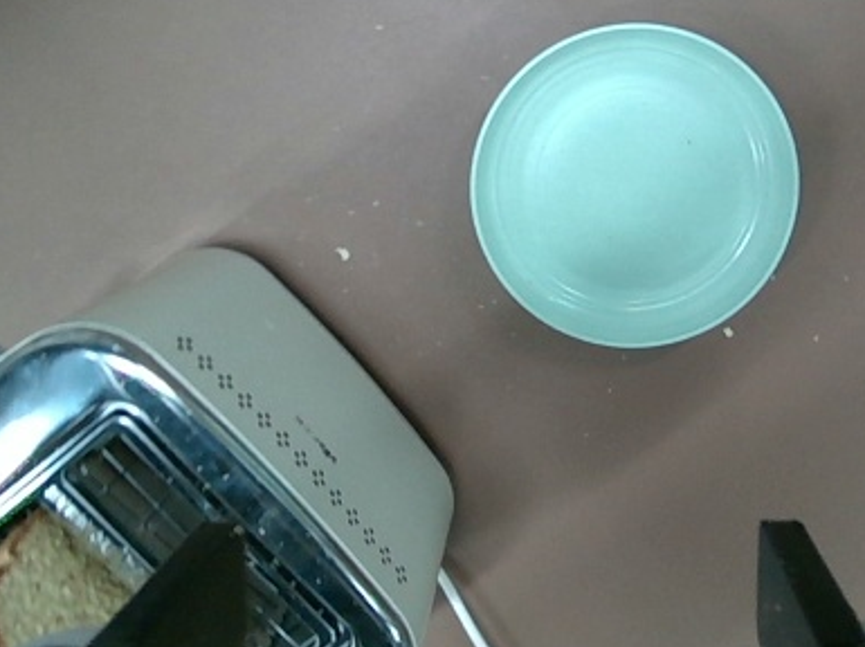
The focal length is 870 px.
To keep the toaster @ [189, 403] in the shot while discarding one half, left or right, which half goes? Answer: right
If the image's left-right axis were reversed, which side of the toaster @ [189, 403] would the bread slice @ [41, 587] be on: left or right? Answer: right
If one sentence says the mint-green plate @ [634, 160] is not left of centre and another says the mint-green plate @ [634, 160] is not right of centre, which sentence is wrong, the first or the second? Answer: the second
